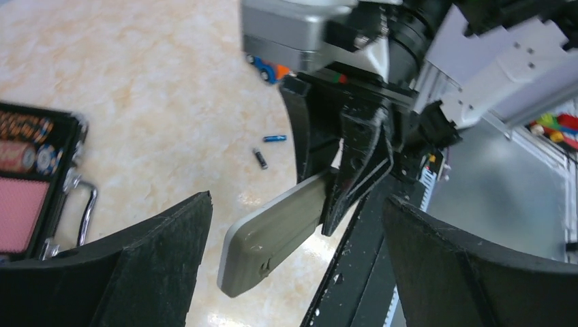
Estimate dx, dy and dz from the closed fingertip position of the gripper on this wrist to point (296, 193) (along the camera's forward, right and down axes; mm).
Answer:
(49, 2, 1)

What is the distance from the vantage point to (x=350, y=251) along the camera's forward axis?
0.521m

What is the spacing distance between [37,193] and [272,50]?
42.6 cm

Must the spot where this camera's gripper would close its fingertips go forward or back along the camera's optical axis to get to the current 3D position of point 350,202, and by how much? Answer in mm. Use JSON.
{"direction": "forward", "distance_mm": 90}

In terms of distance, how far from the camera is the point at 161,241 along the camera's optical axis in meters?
0.097

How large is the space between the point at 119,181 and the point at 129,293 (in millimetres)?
426

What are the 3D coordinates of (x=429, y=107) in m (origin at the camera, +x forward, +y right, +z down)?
(0.559, 0.259, -0.106)

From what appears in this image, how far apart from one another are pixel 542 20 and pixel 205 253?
55.9 cm

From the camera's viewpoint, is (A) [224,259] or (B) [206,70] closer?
(A) [224,259]

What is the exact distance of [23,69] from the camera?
461mm

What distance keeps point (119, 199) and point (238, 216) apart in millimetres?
178

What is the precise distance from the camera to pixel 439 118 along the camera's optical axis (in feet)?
1.793

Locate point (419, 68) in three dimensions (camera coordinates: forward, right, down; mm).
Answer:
(204, 88, -66)

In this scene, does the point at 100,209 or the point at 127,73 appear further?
the point at 127,73

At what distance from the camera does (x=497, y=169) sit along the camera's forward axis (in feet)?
2.427

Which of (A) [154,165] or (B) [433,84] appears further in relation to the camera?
(B) [433,84]

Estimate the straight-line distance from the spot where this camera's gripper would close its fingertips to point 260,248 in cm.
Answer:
3.6

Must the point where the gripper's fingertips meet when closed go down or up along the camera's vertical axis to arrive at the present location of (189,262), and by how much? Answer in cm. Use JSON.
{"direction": "down", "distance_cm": 2.2}

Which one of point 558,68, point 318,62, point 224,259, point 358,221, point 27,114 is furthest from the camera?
point 558,68

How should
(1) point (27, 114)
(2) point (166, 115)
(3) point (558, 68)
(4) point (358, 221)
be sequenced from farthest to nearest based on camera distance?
(3) point (558, 68)
(4) point (358, 221)
(2) point (166, 115)
(1) point (27, 114)

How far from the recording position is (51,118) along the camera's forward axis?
418 millimetres

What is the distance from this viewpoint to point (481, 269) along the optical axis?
0.223 feet

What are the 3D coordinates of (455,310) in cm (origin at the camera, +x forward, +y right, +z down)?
(7.9, 4.4, 4.0)

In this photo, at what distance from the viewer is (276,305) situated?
449mm

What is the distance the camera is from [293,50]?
0.392 feet

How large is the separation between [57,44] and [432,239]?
64.2cm

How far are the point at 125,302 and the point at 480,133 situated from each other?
0.891m
